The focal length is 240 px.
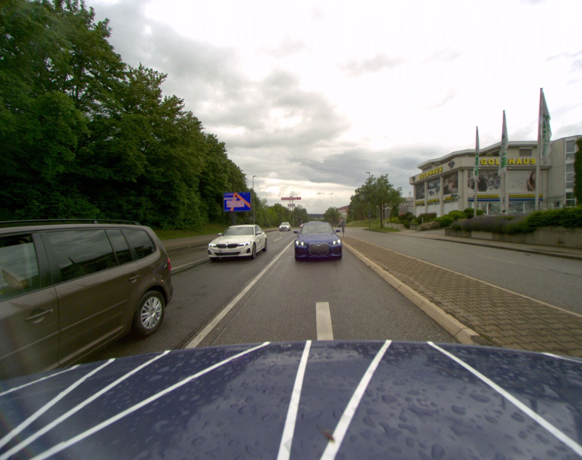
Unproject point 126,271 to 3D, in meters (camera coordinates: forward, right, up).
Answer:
(3.25, -2.09, -0.53)

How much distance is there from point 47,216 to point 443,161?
2050 inches

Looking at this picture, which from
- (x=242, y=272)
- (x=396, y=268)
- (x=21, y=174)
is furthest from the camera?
(x=21, y=174)

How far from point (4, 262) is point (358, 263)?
8.01m

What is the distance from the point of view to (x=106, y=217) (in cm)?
2045

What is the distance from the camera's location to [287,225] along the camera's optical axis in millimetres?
44755

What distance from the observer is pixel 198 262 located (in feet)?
35.4

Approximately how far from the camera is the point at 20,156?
15199 millimetres

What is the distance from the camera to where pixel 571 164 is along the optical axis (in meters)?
31.6

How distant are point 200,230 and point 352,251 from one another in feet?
86.8

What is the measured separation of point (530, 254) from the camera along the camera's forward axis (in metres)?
10.0

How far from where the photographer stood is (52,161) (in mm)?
14416

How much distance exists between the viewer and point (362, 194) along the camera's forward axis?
35003 mm

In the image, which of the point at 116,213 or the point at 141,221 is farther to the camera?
the point at 141,221

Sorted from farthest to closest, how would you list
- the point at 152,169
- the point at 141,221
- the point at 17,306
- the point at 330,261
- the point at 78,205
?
1. the point at 141,221
2. the point at 152,169
3. the point at 78,205
4. the point at 330,261
5. the point at 17,306

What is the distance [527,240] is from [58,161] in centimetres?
2739

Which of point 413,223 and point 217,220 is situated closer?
point 413,223

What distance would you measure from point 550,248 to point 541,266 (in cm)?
574

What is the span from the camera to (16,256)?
2199 mm

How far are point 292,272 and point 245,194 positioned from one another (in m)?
26.6

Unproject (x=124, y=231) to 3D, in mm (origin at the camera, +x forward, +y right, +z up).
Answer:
(22046, -14433, -71)

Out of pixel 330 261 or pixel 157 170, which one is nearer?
pixel 330 261

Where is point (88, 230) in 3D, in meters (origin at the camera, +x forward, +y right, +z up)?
(19.02, -15.05, -0.01)
